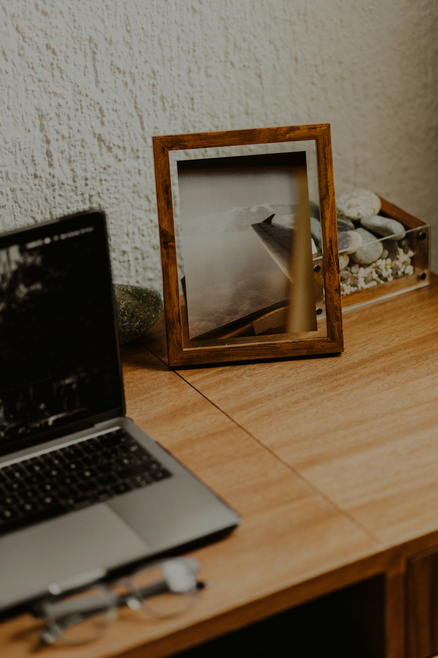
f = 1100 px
Query: Estimate the real-world distance between the point at <253, 287> and the acrylic tray of stones @ <388, 266>. Use cm. Just the number.
Result: 19.7
Query: closer one? the acrylic tray of stones / the eyeglasses
Result: eyeglasses
Query: So how far away from us is the green speckled stone in this picture, in cm? Just the number.
Result: 115.3
Query: Along the viewing direction, how far away is the wooden picture frame, in cm? Just the number.
Result: 110.0
